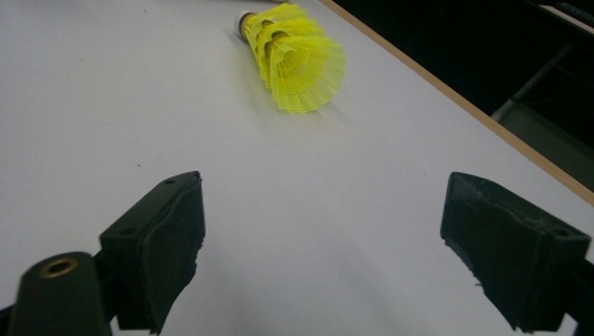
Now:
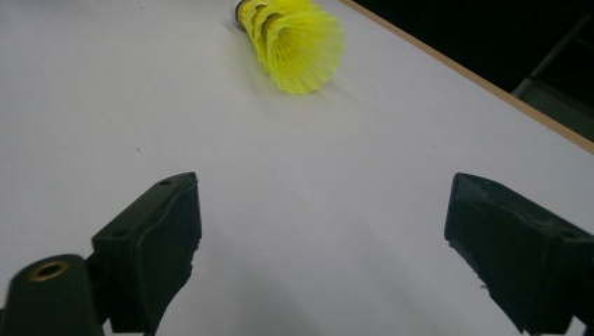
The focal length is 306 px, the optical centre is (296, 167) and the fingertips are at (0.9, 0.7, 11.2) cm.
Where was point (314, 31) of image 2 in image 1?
[317, 52]
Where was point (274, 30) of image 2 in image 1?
[279, 51]
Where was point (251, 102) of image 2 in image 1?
[251, 119]
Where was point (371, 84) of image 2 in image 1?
[367, 106]
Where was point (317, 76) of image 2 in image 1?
[316, 96]
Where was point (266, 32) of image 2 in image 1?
[270, 50]
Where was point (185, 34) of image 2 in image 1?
[188, 42]
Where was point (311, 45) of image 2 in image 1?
[313, 65]
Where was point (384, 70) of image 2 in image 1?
[380, 92]
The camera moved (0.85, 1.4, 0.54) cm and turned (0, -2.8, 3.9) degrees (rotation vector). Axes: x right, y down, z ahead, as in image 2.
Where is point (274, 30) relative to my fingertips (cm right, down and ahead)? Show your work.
In image 1: (279, 51)
Lens distortion: small
Without the rotation = (279, 51) rotated by (0, 2.8, -3.9) degrees = (286, 52)
Disparity in y = 52 - 30 = 22 px
Pixels from centre = 52 - 167 = -115 px
Depth = (focal length · move down - pixels from centre · move ahead) / disparity = (306 · 1.4 - (-115) · 0.54) / 22 = (428.4 - (-62.1)) / 22 = 490.5 / 22 = 22.3 cm
Right of the camera = (x - centre x) · depth / focal length = (274 - 296) · 22.3 / 306 = -1.6 cm
Down from the camera = (y - centre y) · depth / focal length = (30 - 167) · 22.3 / 306 = -10.0 cm
From the fingertips = (right, down, depth) - fingertips = (-1.6, -10.0, 22.3) - (0.9, 0.7, 11.2) = (-2.5, -10.7, 11.1) cm
Would the fingertips close on that exact spot? no
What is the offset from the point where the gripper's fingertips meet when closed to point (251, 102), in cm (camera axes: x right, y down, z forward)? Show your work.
In image 1: (251, 119)
Lens distortion: small
Without the rotation = (251, 119) rotated by (0, 2.8, -3.9) degrees = (263, 122)
Disparity in y = 122 - 102 = 20 px
Pixels from centre = 122 - 167 = -45 px
Depth = (focal length · move down - pixels from centre · move ahead) / disparity = (306 · 1.4 - (-45) · 0.54) / 20 = (428.4 - (-24.3)) / 20 = 452.7 / 20 = 22.6 cm
Right of the camera = (x - centre x) · depth / focal length = (251 - 296) · 22.6 / 306 = -3.3 cm
Down from the camera = (y - centre y) · depth / focal length = (102 - 167) · 22.6 / 306 = -4.8 cm
From the fingertips = (right, down, depth) - fingertips = (-3.3, -4.8, 22.6) - (0.9, 0.7, 11.2) = (-4.2, -5.5, 11.4) cm
Would the fingertips close on that exact spot? no
